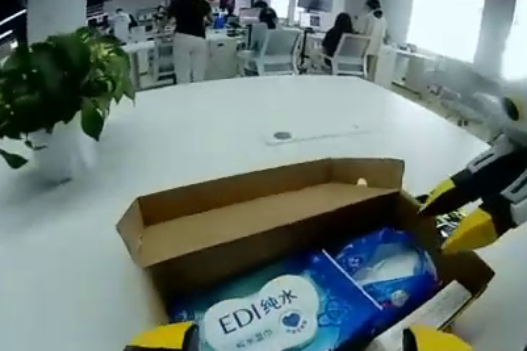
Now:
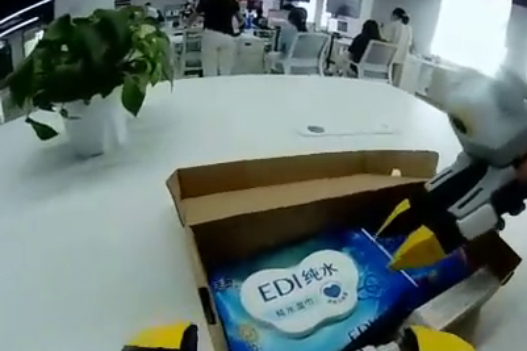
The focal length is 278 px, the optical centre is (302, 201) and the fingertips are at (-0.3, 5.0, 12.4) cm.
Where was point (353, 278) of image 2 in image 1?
[314, 304]
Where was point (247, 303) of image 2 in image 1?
[209, 335]
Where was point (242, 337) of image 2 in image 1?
out of view
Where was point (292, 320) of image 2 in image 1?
out of view
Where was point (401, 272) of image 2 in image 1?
[365, 295]
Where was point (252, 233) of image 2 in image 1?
[211, 261]
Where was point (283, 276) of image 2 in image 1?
[242, 307]
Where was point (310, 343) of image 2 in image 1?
out of view
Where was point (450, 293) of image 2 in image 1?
[419, 313]
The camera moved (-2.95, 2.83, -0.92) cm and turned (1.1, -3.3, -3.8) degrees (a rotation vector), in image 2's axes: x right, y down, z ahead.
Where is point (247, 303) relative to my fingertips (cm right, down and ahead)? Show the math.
Same point in image 1: (209, 335)
Lens distortion: too large to triangulate
Depth ≈ 22.0 cm
Right of the camera ≈ -4.6 cm
Down from the camera ≈ 8.6 cm
From the fingertips = (right, down, depth) - fingertips = (-4.6, 8.6, 22.0) - (-0.3, 5.0, 12.4) = (-4.3, 3.6, 9.6) cm
If I closed now, would that point be between the fingertips? no
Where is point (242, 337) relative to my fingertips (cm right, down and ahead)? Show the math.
Same point in image 1: out of view, so can't triangulate
Depth ≈ 19.1 cm
Right of the camera ≈ -4.6 cm
Down from the camera ≈ 10.4 cm
From the fingertips = (right, down, depth) - fingertips = (-4.6, 10.4, 19.1) - (-0.3, 5.0, 12.4) = (-4.3, 5.4, 6.7) cm
If I closed now, would that point be between the fingertips? no
